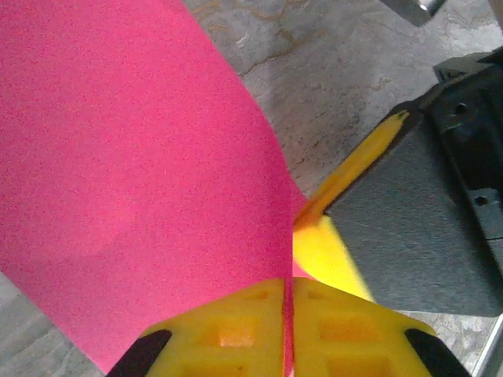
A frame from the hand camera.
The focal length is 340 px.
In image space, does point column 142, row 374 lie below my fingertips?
Yes.
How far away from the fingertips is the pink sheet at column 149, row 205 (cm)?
Distance from the claw tips to the pink sheet at column 149, row 205 is estimated at 6.0 centimeters.
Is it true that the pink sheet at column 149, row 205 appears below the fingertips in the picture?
No.
